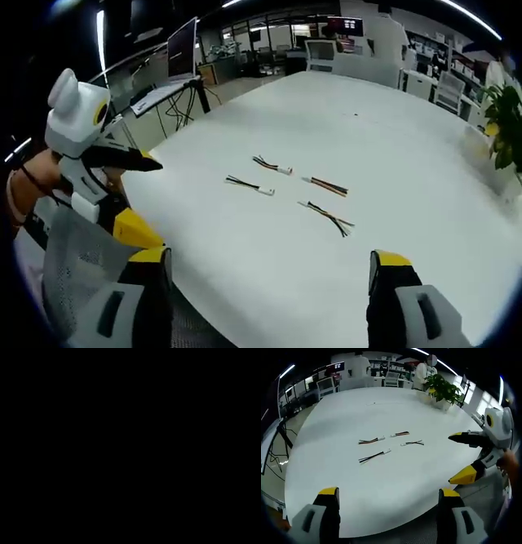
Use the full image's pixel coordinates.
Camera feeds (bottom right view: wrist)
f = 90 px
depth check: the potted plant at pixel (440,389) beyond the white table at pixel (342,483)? Yes
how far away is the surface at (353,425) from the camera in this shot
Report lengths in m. Approximately 0.325 m
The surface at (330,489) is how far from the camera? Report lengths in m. Approximately 0.078 m
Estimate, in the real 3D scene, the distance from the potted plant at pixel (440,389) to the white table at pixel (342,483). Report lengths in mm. Approximately 846 mm
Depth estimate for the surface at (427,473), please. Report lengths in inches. Approximately 9.3 in
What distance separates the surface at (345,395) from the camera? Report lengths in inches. Approximately 24.3 in
